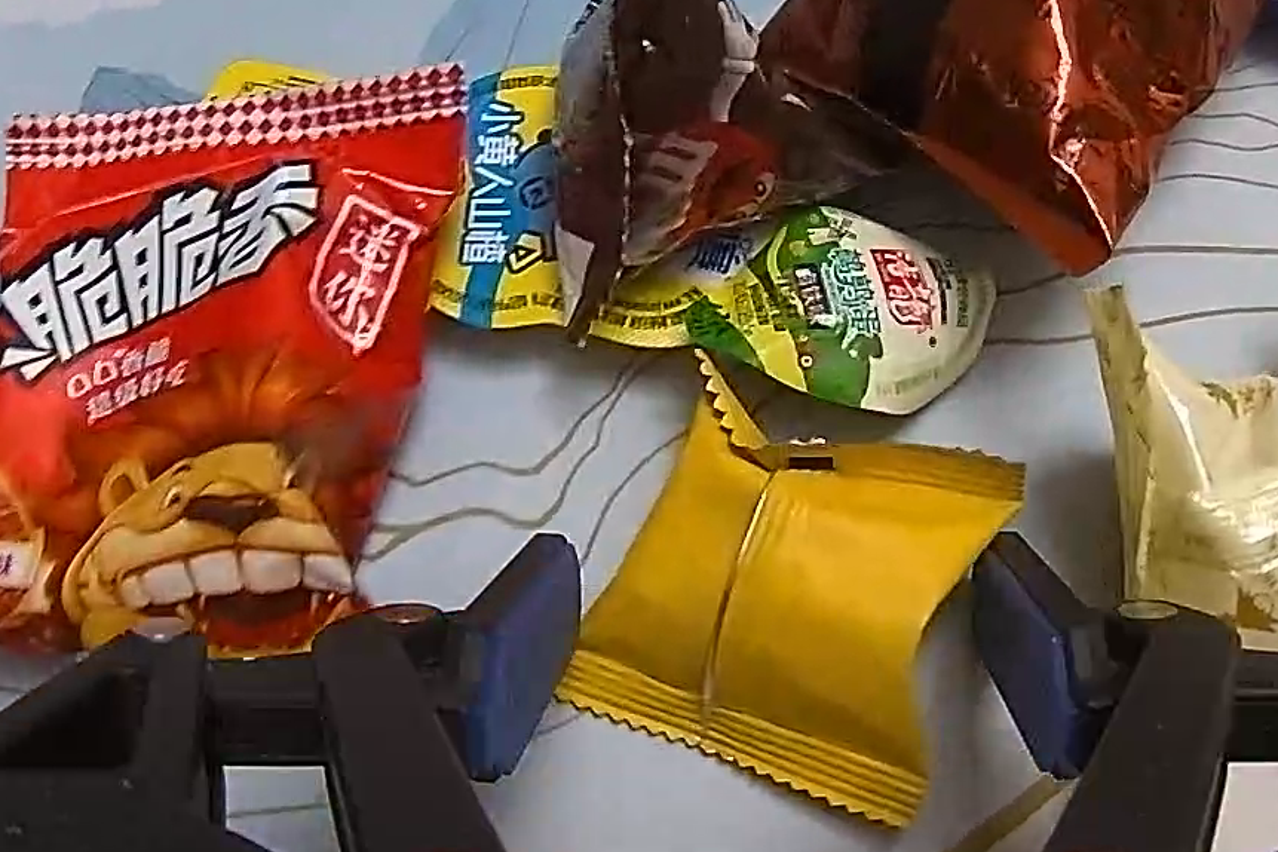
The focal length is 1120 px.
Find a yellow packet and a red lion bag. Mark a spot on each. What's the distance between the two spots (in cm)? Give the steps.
Yellow packet: pixel (791, 641), depth ≈ 14.0 cm
Red lion bag: pixel (198, 345), depth ≈ 15.1 cm
Offset across the image ≈ 9.7 cm
Depth offset = 15.1 - 14.0 = 1.1 cm
Total distance = √(offset across the image² + depth offset²) = √(9.7² + 1.1²) = 9.8 cm
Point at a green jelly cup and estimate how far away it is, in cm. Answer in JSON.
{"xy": [866, 315], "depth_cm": 17.0}
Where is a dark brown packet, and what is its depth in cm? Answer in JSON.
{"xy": [643, 122], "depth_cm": 15.5}
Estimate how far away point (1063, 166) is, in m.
0.161
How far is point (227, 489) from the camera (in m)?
0.137
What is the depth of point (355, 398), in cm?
15.7
